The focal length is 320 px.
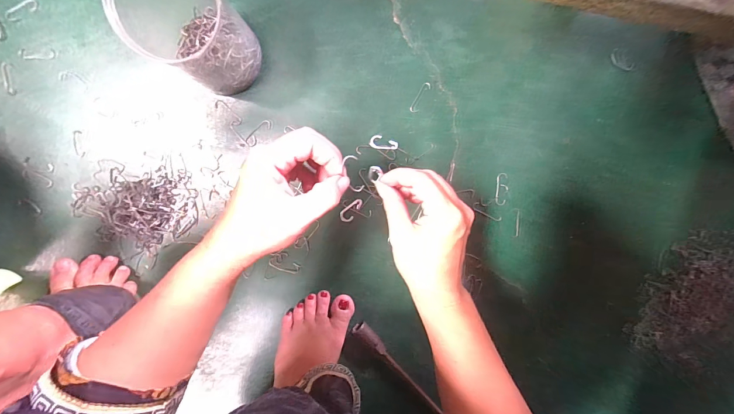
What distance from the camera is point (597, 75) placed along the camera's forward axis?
437mm

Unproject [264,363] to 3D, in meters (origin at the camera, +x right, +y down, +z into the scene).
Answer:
(-0.148, 0.226, 0.468)

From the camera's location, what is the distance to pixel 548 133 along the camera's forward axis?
1.431ft

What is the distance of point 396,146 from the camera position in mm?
435

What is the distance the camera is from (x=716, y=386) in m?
0.535

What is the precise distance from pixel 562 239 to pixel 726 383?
1.195ft

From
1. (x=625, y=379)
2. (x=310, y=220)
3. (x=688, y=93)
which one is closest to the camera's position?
(x=310, y=220)

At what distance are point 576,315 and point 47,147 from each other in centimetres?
79.9

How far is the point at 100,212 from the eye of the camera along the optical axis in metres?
0.441

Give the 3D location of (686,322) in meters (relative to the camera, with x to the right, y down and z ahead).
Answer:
(0.485, 0.175, 0.493)

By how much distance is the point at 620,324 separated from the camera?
0.475 metres

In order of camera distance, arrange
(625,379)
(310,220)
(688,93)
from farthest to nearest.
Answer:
(625,379) > (688,93) > (310,220)

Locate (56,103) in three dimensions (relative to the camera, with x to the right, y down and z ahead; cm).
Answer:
(-41.4, -13.8, 43.4)

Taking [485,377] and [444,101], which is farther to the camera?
[444,101]

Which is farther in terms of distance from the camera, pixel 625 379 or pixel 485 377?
pixel 625 379

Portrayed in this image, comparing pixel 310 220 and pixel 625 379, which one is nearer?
pixel 310 220

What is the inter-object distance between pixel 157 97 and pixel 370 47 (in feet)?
0.954

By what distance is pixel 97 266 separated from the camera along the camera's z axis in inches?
17.05

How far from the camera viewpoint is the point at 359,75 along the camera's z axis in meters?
0.433

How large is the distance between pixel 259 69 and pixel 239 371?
16.60 inches

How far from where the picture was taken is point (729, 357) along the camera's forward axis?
495 mm

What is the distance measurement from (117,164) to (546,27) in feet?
1.971

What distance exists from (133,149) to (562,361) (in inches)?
28.12
